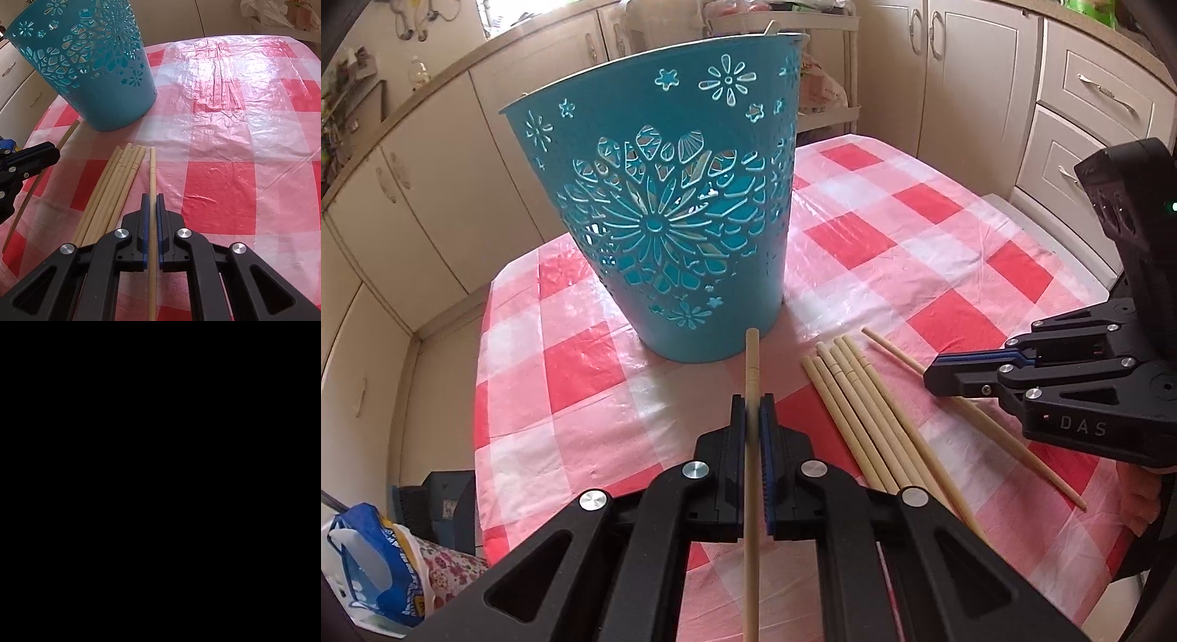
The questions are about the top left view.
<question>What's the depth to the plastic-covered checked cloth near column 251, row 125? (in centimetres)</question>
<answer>About 14.1 cm.</answer>
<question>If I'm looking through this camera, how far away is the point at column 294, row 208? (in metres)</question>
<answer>Its depth is about 0.095 m.</answer>
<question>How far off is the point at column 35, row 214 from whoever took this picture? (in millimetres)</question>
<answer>Its depth is about 163 mm.</answer>
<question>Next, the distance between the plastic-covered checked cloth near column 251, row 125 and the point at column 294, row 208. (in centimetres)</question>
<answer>Somewhere around 8.2 cm.</answer>
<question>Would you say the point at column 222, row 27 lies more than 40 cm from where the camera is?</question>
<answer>yep</answer>
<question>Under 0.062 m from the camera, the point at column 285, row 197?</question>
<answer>nope</answer>
